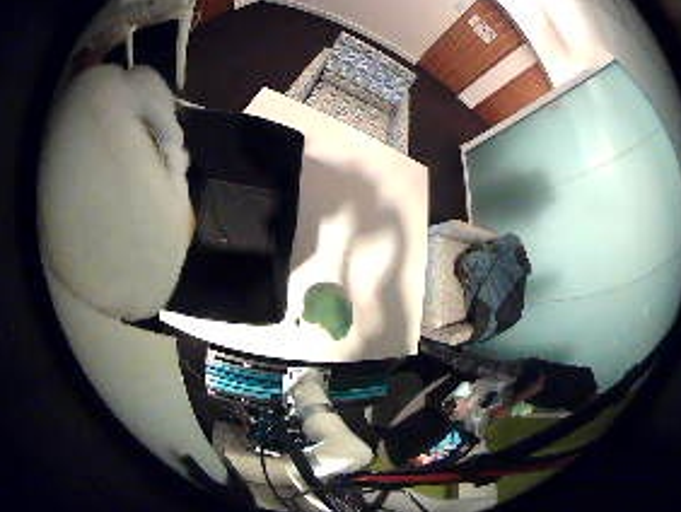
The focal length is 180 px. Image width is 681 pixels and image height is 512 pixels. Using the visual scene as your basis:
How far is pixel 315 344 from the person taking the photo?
509mm

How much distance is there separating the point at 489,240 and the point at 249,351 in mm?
1652

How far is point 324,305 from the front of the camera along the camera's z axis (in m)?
0.44

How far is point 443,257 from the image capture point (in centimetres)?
113.3

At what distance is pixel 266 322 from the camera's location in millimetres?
212

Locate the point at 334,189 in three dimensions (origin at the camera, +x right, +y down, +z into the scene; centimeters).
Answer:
(-2.2, -20.7, 55.0)

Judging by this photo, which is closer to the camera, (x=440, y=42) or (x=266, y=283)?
(x=266, y=283)

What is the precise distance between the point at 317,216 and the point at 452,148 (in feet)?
9.10

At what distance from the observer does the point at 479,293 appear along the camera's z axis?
1.12 meters

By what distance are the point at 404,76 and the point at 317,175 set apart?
1107 millimetres

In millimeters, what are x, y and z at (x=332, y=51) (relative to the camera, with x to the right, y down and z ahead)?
(-121, -1342, 724)

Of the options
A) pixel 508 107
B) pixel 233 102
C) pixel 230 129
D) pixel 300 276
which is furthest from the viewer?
pixel 508 107

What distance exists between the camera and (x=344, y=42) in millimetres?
618

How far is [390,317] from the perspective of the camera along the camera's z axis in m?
0.60

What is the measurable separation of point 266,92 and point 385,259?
0.73 m

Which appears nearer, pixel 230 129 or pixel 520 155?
pixel 230 129

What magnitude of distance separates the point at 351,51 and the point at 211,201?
1222 millimetres

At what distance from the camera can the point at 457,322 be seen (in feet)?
3.83

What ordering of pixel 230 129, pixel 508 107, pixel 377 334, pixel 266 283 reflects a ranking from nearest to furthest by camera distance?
pixel 230 129 → pixel 266 283 → pixel 377 334 → pixel 508 107

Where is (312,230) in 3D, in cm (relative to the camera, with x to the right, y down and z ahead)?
(-8.0, -7.0, 52.2)

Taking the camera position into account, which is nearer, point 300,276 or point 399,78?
point 300,276

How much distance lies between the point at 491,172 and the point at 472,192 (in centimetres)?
38.6

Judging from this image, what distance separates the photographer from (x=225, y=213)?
431 mm
